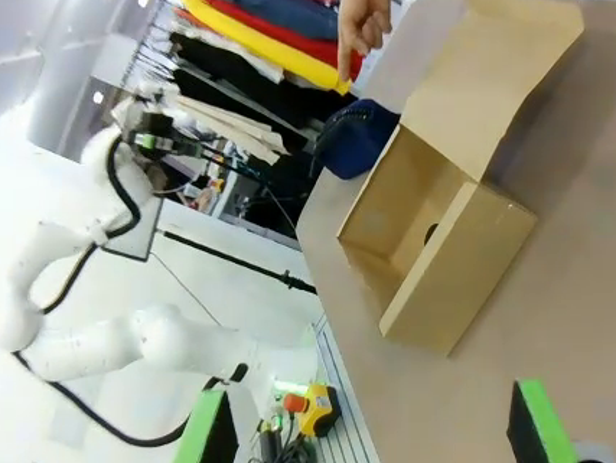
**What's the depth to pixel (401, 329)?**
Approximately 50.6 cm.

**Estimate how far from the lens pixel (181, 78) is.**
Approximately 207.3 cm.

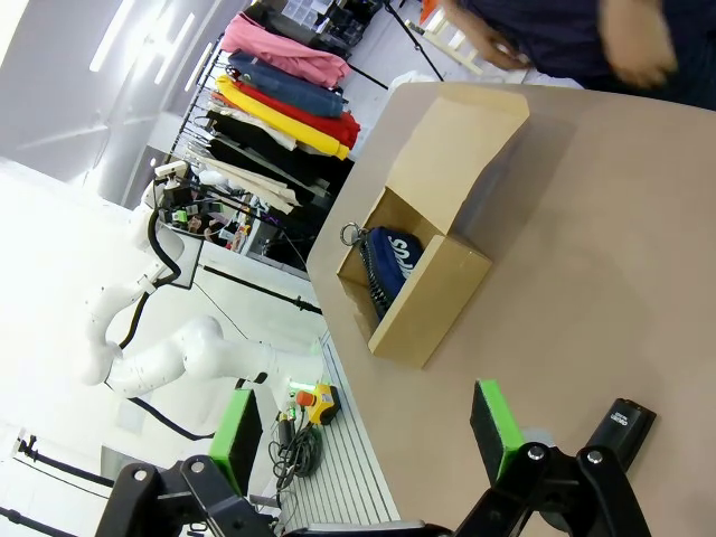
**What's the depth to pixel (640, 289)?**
Approximately 30.5 cm.

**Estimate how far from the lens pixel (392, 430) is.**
Approximately 56.1 cm.

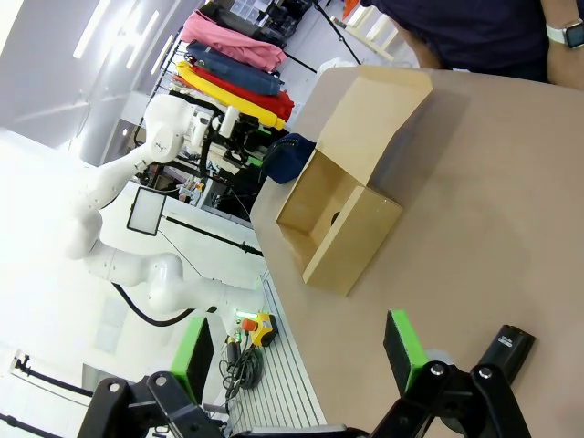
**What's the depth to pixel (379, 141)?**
Approximately 46.9 cm.

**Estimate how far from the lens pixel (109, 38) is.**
Approximately 308.0 cm.

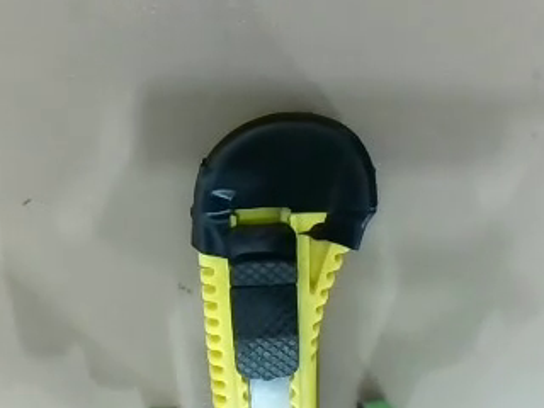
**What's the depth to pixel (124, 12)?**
Approximately 11.9 cm.

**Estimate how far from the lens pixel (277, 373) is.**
Approximately 13.1 cm.

